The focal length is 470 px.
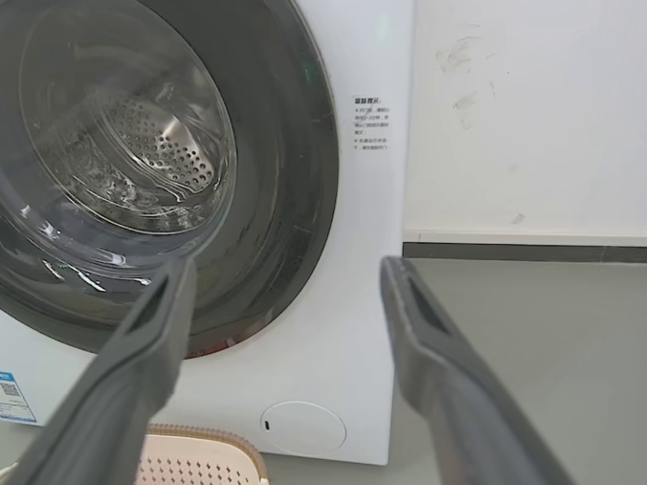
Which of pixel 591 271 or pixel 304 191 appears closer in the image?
pixel 304 191

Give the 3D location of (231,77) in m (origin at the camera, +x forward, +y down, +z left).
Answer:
(0.392, -0.138, 0.078)

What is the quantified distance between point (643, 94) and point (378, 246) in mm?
797

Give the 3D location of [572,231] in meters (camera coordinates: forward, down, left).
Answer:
(1.103, -0.026, -0.549)

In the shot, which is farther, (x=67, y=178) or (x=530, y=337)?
(x=530, y=337)

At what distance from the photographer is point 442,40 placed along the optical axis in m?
0.949

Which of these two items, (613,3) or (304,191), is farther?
(613,3)

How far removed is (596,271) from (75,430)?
1.224m

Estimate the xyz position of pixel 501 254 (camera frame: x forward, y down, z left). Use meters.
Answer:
(1.140, 0.029, -0.408)

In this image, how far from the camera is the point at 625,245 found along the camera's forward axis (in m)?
1.099

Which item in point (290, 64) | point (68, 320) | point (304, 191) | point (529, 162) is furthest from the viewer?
point (529, 162)

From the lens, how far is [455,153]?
1.048m

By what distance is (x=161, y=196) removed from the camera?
0.548m

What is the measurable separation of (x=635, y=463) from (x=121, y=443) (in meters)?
0.831

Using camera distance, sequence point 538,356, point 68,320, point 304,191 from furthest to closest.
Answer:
point 538,356 → point 68,320 → point 304,191

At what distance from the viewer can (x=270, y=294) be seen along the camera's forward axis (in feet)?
1.558

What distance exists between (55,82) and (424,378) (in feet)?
1.763

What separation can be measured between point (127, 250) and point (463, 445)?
552mm

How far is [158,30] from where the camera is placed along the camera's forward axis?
17.02 inches

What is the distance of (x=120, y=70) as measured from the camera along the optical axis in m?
0.472

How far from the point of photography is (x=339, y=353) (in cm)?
56.0

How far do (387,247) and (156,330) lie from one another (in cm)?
40.5

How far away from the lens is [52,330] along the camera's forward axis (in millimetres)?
545
